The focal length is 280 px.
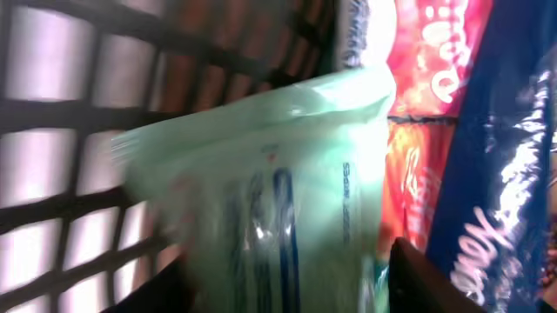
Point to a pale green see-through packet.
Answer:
(261, 200)

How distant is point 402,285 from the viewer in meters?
0.066

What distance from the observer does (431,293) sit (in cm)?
5.7

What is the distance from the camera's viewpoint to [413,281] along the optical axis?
2.50 inches

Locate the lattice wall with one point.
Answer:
(61, 209)
